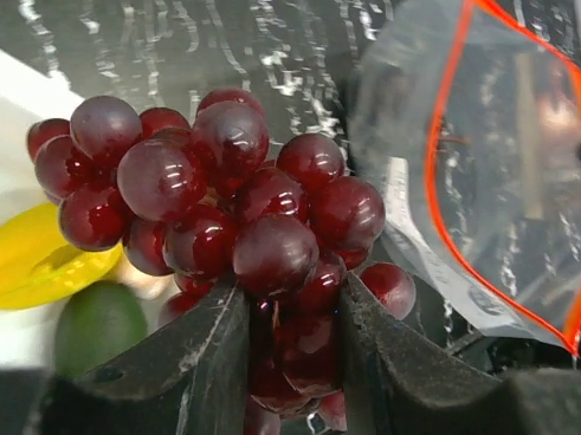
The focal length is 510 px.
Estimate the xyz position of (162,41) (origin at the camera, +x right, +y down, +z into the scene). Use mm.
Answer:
(-98, -136, 393)

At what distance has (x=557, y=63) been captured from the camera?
0.254m

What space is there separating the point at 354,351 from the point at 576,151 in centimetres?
22.6

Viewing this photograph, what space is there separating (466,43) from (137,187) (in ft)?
0.662

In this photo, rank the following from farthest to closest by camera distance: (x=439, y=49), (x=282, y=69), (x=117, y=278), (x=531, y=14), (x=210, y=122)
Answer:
(x=531, y=14) → (x=282, y=69) → (x=117, y=278) → (x=439, y=49) → (x=210, y=122)

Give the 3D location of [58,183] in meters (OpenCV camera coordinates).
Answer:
(-0.067, -0.010, 0.148)

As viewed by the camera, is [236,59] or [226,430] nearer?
[226,430]

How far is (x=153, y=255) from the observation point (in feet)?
0.467

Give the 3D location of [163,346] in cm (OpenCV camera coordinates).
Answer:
(-2.2, 2.2, 8.9)

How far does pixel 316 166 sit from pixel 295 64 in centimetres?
34.4

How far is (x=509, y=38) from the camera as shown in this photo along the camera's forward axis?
0.253 metres

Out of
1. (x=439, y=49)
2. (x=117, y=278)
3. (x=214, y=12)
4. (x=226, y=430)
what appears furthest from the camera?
(x=214, y=12)

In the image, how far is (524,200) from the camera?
0.283m

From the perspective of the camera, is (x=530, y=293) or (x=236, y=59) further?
(x=236, y=59)

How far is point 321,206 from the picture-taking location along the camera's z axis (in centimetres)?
13.2

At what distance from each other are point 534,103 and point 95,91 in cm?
28.9

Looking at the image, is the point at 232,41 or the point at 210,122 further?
the point at 232,41

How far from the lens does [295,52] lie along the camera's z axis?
0.459 metres

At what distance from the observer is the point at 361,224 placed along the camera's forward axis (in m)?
0.131

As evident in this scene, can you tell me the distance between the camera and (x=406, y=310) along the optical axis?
0.382 ft

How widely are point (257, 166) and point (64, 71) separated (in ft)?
0.927

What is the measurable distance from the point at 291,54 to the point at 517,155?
0.245 meters

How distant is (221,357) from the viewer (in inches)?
3.66
